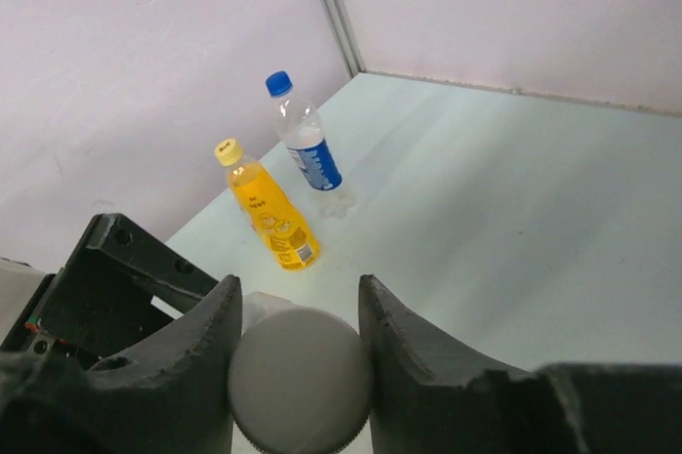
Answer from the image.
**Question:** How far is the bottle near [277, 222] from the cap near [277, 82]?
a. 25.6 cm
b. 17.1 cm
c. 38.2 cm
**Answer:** b

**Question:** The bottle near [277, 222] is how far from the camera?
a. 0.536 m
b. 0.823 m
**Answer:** a

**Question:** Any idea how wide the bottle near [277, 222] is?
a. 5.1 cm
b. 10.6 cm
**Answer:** a

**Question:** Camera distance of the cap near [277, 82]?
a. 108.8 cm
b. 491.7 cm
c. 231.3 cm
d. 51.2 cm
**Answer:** d

